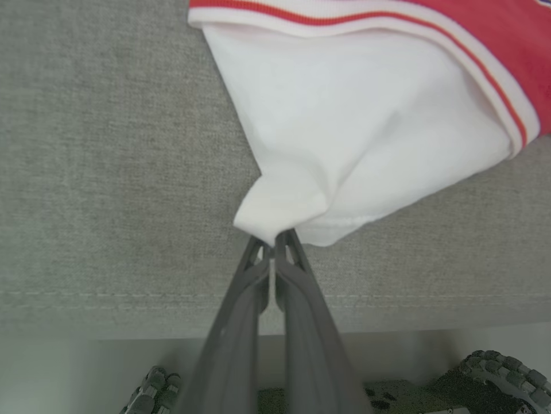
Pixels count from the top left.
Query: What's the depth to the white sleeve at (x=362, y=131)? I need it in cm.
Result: roughly 10.1 cm
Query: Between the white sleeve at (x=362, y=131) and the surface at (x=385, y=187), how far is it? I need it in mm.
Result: roughly 25 mm
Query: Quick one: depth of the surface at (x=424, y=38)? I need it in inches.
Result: roughly 4.0 in
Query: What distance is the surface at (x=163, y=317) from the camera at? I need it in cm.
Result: roughly 11.4 cm
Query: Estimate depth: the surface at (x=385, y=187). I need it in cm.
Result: roughly 11.0 cm
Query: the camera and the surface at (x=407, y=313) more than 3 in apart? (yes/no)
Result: yes
